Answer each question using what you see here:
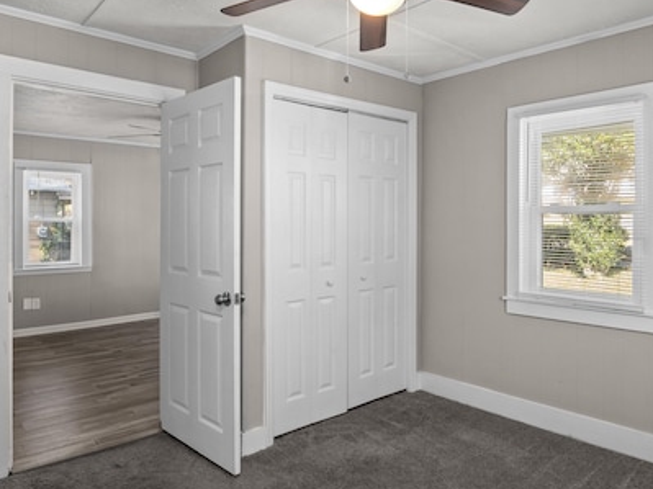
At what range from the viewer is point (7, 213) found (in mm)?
2975

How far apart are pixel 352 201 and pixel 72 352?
368 centimetres

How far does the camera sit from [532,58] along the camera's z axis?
3.48 meters

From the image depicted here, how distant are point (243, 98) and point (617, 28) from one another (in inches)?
90.2

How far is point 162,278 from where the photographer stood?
11.7 feet

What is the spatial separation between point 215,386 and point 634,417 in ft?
8.04

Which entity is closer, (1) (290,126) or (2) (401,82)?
(1) (290,126)

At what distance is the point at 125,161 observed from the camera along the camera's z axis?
712 centimetres

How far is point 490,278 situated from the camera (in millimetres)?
3816

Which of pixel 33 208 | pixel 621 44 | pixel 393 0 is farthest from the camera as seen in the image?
pixel 33 208

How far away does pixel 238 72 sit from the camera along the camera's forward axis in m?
3.27

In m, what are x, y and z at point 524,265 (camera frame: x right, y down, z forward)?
(1.39, 0.15, 3.63)

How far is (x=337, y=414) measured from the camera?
12.5 ft

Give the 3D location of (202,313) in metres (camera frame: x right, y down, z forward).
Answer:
(-0.73, 0.40, 3.18)

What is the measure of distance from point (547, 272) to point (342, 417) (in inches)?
68.6

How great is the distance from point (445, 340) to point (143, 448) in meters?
2.26

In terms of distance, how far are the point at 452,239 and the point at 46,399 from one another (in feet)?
11.1

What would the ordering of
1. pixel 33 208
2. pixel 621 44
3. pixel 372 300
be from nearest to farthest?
pixel 621 44, pixel 372 300, pixel 33 208

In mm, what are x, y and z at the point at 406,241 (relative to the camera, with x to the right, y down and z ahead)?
(647, -30, 4206)

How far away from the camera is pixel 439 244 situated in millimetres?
4178

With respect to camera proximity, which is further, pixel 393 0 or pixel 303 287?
pixel 303 287

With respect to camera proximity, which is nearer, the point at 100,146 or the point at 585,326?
the point at 585,326

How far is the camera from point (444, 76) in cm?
405
